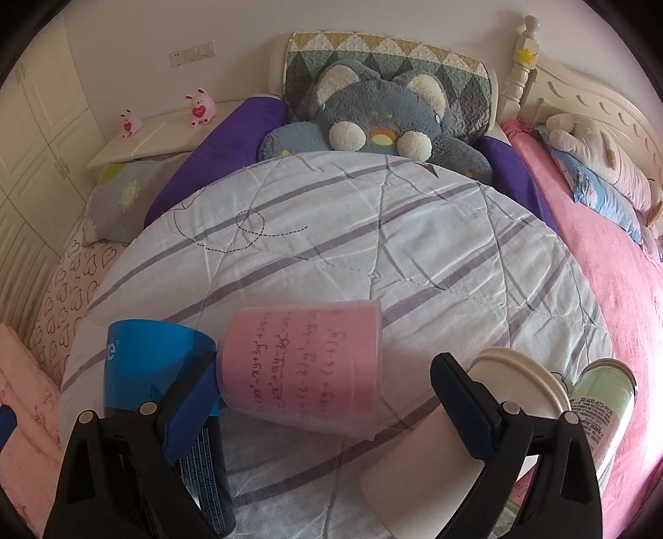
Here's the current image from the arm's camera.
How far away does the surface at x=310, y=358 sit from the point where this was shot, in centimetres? 9.5 cm
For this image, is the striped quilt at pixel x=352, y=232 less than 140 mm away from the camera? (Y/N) N
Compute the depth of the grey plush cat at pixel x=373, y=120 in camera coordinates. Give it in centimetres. 56.2 cm
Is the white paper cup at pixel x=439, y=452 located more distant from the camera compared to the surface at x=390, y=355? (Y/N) N
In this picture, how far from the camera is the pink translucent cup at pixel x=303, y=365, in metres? 0.094 m
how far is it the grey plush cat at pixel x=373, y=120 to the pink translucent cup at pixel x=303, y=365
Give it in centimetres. 66.7 cm
